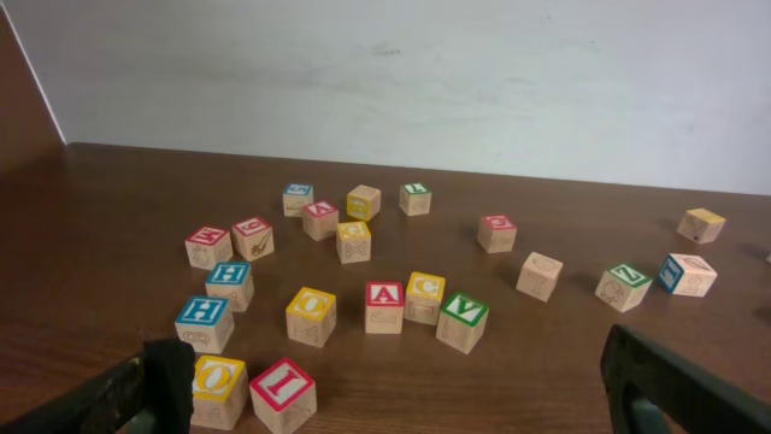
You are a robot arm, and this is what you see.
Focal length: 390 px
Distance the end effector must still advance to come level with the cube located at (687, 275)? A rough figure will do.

About 10 in.

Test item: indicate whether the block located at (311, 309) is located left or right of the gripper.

Left.

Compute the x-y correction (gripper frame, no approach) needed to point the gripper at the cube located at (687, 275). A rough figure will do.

11 in right, 6 in down.

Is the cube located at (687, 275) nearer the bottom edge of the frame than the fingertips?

No.

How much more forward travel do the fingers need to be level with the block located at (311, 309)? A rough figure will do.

About 7 in.

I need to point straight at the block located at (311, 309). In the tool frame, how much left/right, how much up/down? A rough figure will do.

2 in left, 5 in down.

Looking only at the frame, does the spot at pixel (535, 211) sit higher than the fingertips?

Yes.

